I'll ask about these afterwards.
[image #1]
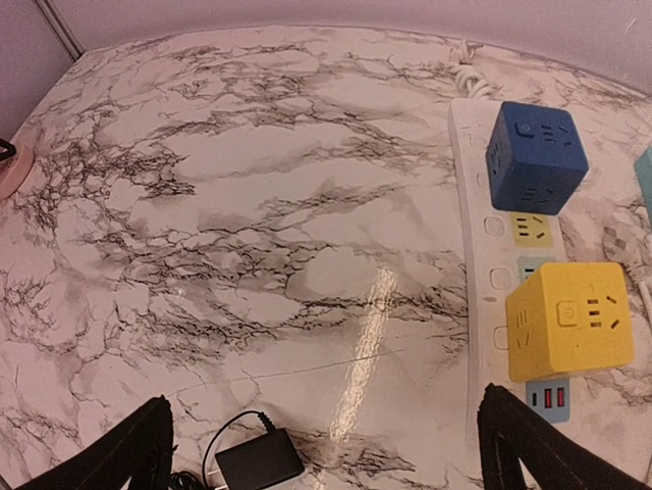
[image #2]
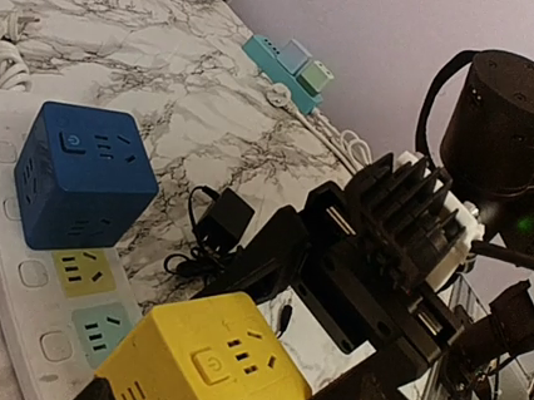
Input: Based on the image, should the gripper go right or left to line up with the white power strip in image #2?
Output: Left.
